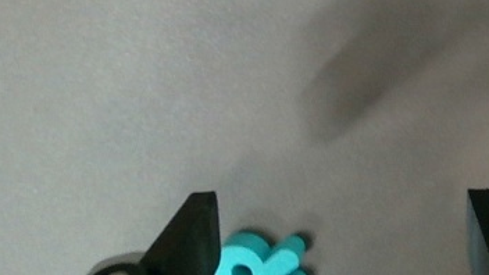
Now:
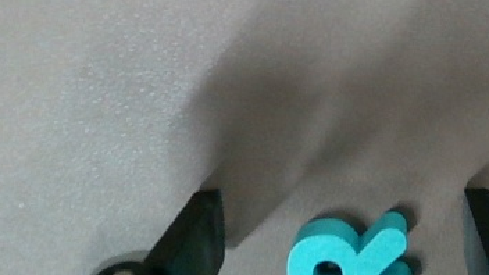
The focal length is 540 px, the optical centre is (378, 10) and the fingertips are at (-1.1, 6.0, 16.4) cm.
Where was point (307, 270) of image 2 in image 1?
[228, 268]
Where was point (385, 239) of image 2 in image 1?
[283, 256]
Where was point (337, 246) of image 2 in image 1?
[248, 255]
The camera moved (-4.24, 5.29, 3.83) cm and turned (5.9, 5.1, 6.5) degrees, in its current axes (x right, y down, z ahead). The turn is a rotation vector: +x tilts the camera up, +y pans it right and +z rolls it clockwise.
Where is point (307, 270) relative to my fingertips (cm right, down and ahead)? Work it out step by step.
Match in image 1: (228, 268)
Lens distortion: small
Corrected for the turn = (228, 268) rotated by (-5.9, -5.1, -6.5) degrees = (201, 369)
Parallax in x = 201 − 307 = -106 px
Pixels from centre = 201 − 378 = -177 px
Depth = (focal length × move right − pixels from centre × move ahead) / parallax = (540 × (-4.24) − (-177) × 3.83) / (-106) = (-2289.6 − (-677.91)) / (-106) = -1611.69 / (-106) = 15.2 cm
Right of the camera = (x − centre x) × depth / focal length = (307 − 378) × 15.2 / 540 = -2.0 cm
Down from the camera = (y − centre y) × depth / focal length = (270 − 10) × 15.2 / 540 = 7.3 cm
From the fingertips = (right, down, depth) − fingertips = (-2.0, 7.3, 15.2) − (-1.1, 6.0, 16.4) = (-0.9, 1.3, -1.2) cm
Is that point where the fingertips would close? maybe
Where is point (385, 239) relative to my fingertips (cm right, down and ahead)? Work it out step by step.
Match in image 1: (283, 256)
Lens distortion: small
Corrected for the turn = (283, 256) rotated by (-5.9, -5.1, -6.5) degrees = (260, 345)
Parallax in x = 260 − 385 = -125 px
Pixels from centre = 260 − 378 = -118 px
Depth = (focal length × move right − pixels from centre × move ahead) / parallax = (540 × (-4.24) − (-118) × 3.83) / (-125) = (-2289.6 − (-451.94)) / (-125) = -1837.66 / (-125) = 14.7 cm
Right of the camera = (x − centre x) × depth / focal length = (385 − 378) × 14.7 / 540 = 0.2 cm
Down from the camera = (y − centre y) × depth / focal length = (239 − 10) × 14.7 / 540 = 6.2 cm
From the fingertips = (right, down, depth) − fingertips = (0.2, 6.2, 14.7) − (-1.1, 6.0, 16.4) = (1.3, 0.2, -1.7) cm
Is that point where the fingertips would close? yes
